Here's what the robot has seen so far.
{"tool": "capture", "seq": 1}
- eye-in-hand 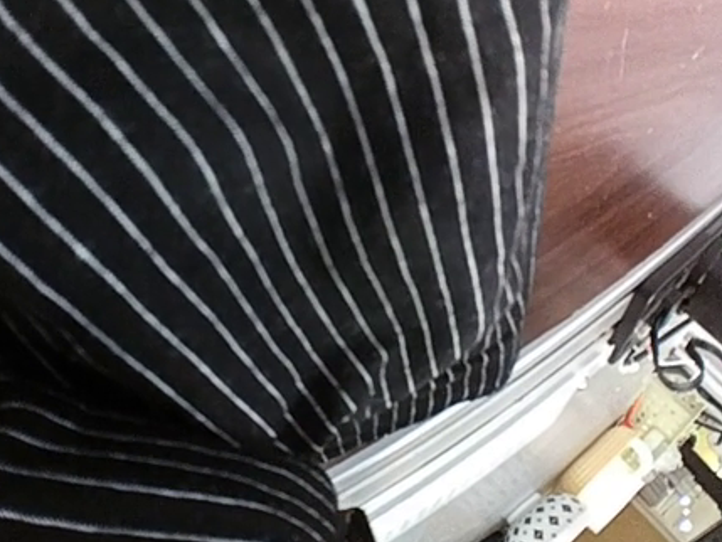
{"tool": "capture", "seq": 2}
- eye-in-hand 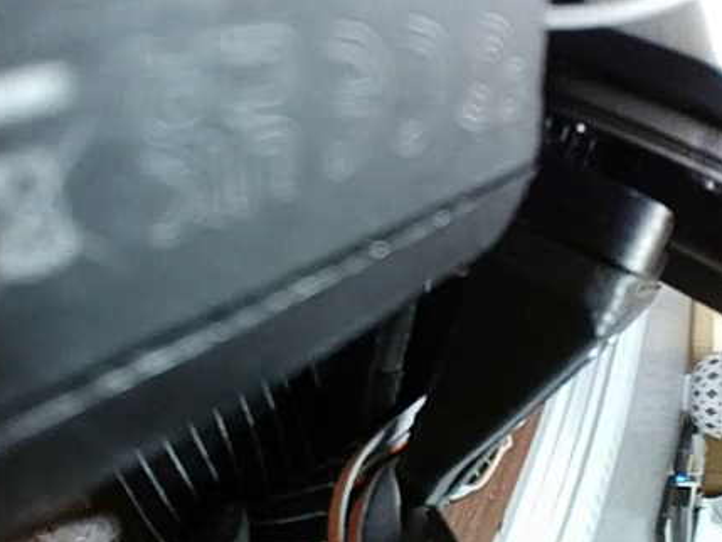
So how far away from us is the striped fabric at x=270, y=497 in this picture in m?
Depth: 0.100m.
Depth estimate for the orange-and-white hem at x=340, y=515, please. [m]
It's 0.088m away.
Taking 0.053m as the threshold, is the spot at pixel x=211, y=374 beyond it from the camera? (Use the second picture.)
No
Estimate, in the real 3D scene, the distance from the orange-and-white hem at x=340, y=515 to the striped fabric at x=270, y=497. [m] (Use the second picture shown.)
They're about 0.019m apart.
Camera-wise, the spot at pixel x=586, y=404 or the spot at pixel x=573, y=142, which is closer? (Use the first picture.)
The spot at pixel x=573, y=142 is in front.
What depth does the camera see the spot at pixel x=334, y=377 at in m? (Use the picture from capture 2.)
Somewhere near 0.104m.
